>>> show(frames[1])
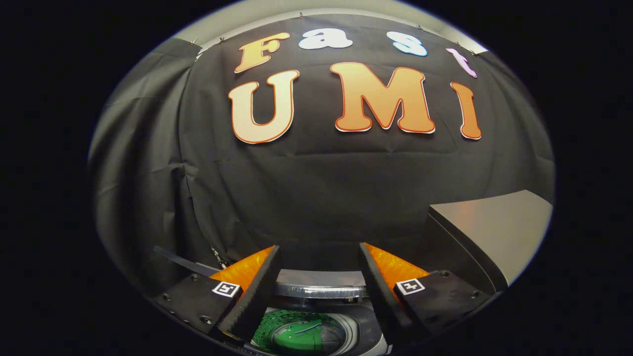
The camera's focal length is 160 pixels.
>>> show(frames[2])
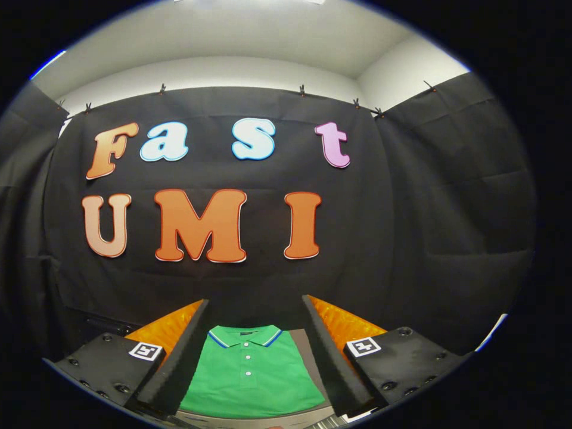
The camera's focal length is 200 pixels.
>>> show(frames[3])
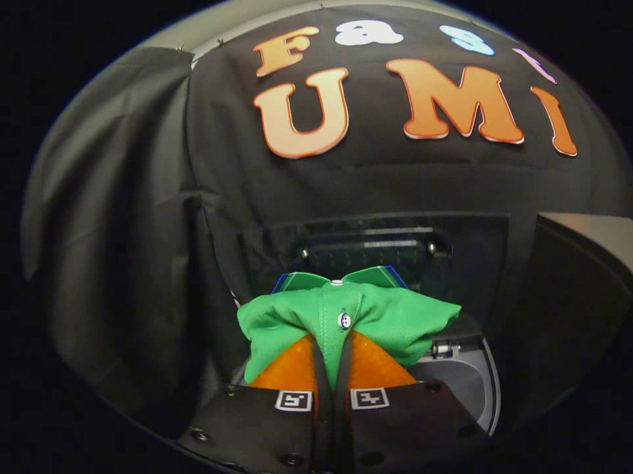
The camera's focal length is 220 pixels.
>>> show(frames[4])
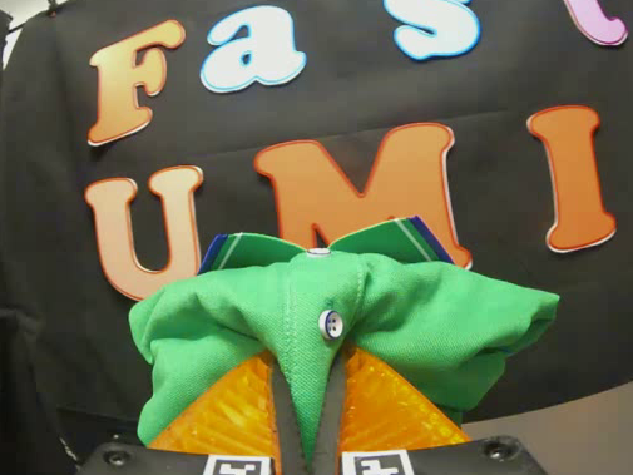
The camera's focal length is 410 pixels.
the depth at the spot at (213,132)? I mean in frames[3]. Approximately 0.655 m.
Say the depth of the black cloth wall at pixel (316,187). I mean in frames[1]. The depth is 0.545 m.
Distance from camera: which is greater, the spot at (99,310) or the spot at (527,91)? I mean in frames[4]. The spot at (99,310) is farther.
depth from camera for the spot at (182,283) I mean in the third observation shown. Approximately 0.673 m.
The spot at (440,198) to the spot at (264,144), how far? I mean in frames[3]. Around 0.556 m.
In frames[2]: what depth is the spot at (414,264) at Its depth is about 0.984 m.
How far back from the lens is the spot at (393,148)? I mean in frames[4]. Somewhere near 0.857 m.
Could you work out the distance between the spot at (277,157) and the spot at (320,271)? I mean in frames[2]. approx 0.734 m
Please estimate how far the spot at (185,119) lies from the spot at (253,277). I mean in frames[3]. Straight line: 0.849 m.
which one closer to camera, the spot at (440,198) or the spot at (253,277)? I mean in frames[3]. The spot at (440,198) is nearer.
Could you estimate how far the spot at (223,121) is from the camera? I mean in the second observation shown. Around 0.968 m.
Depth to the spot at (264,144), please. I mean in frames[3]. Its depth is about 0.627 m.
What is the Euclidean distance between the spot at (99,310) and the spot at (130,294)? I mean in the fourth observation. Best guess: 0.121 m.
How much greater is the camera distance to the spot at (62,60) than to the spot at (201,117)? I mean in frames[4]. It's 0.164 m farther away.
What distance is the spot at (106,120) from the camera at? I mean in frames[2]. It's about 0.764 m away.
